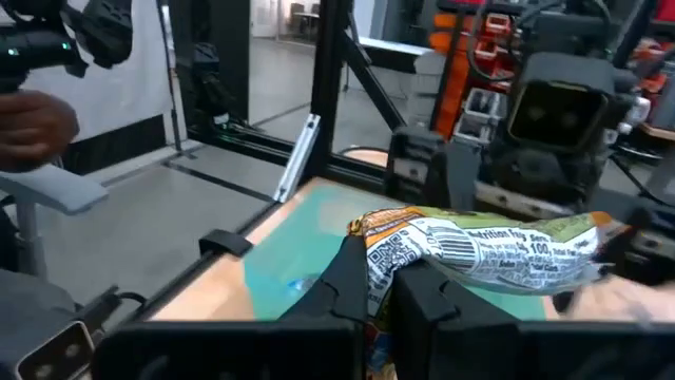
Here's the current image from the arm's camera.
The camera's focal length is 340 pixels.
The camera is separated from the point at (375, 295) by 3 in.
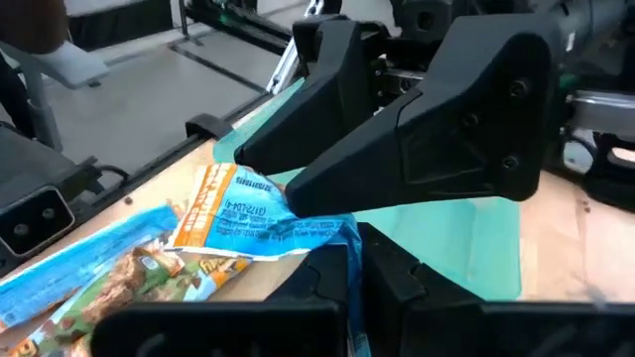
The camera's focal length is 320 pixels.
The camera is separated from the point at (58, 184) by 9 in.
